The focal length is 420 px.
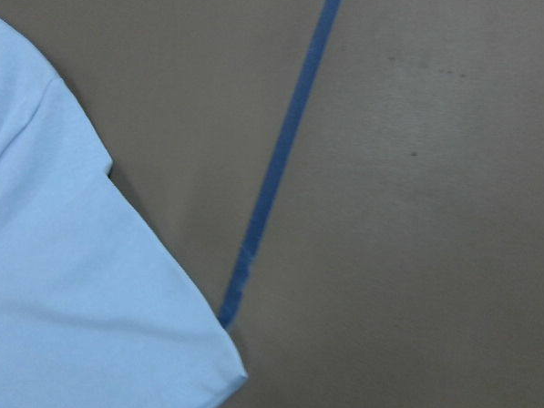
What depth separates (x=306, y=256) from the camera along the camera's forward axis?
243 millimetres

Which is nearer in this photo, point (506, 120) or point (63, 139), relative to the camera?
point (506, 120)

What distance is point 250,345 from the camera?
0.768ft

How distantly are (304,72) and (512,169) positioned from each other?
0.137m

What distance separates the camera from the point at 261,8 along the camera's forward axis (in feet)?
0.940

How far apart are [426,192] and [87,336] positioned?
213mm

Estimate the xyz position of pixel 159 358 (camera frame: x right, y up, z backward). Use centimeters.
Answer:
(-6.3, -8.6, -23.4)

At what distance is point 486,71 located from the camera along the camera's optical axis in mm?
262

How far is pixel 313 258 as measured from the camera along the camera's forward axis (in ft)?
0.795

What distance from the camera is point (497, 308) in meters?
0.228

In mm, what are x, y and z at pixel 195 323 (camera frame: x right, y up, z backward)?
(-43, -68, -237)

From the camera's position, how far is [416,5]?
0.277 m

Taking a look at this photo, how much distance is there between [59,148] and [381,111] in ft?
0.680

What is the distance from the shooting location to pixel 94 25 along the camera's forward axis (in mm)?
295

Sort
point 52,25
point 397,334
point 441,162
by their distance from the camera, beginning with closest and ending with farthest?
point 397,334 → point 441,162 → point 52,25

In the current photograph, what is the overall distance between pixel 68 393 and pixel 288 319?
0.424 ft

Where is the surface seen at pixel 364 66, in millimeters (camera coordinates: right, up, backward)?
(59, 88, -269)

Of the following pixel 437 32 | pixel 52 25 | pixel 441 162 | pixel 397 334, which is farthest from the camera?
pixel 52 25

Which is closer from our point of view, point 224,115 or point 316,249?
point 316,249

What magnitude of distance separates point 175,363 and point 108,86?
0.183 m

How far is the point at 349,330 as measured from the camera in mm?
231

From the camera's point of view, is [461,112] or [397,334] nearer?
[397,334]

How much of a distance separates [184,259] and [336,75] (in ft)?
0.490
